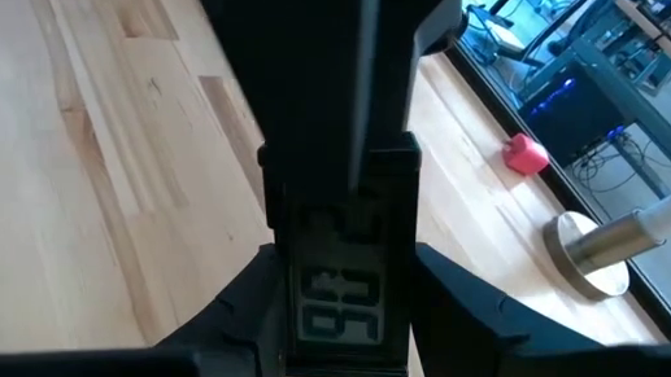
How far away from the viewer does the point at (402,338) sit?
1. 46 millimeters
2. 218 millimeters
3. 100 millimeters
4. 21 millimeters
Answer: 3.
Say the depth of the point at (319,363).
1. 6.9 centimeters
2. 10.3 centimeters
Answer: 2.
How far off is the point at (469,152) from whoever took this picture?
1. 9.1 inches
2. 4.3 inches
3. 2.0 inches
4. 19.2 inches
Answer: 4.
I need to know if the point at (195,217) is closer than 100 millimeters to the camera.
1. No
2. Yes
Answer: 1.
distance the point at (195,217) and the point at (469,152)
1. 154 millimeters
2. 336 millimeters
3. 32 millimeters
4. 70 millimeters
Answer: 2.
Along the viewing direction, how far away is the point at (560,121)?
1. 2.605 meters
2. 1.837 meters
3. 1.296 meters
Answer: 1.
